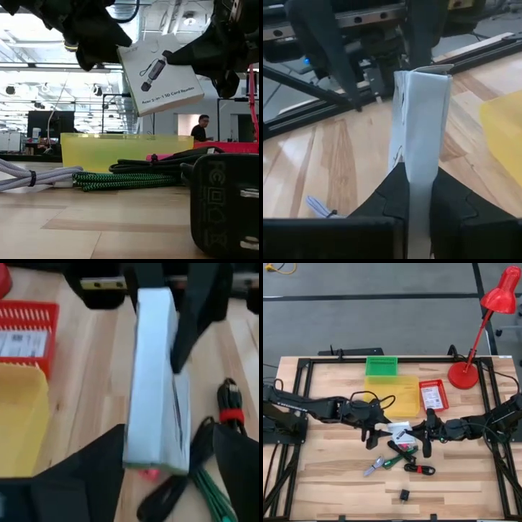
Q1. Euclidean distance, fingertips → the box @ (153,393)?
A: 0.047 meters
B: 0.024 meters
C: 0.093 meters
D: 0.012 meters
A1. B

